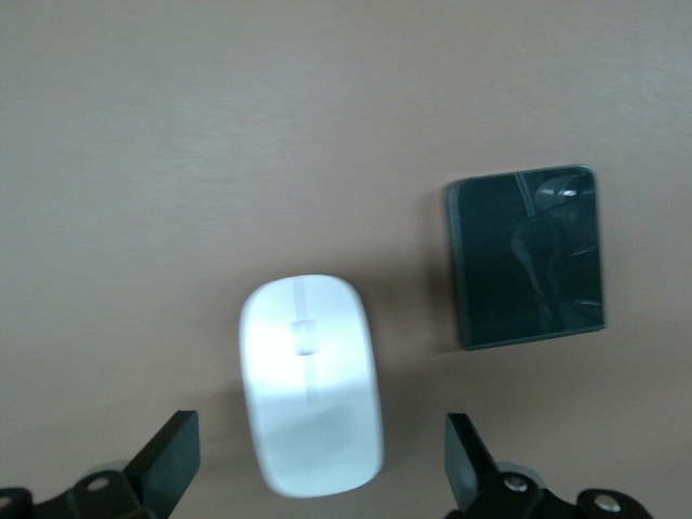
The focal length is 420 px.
**Is the black phone left or right of the gripper, and by how much, in mm?**
right by 98mm

**Say whether the mouse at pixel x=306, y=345 is less than 100mm from the pincer tips. Reply YES or NO.**
YES

**How far in the gripper's pointing direction does the black phone lie beyond the fingertips, in mm?**
52mm

**vertical gripper-frame offset to the black phone, in mm?**
up by 77mm

